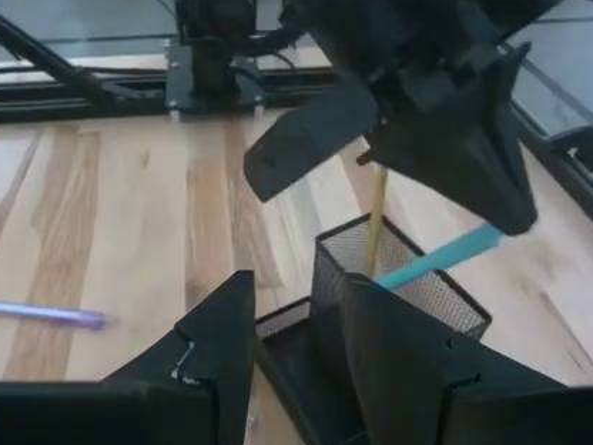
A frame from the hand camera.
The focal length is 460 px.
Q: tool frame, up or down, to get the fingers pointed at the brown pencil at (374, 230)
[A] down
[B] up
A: A
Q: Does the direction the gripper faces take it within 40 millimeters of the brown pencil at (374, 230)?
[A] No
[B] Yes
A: A
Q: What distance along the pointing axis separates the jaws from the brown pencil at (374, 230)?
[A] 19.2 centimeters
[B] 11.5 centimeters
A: A
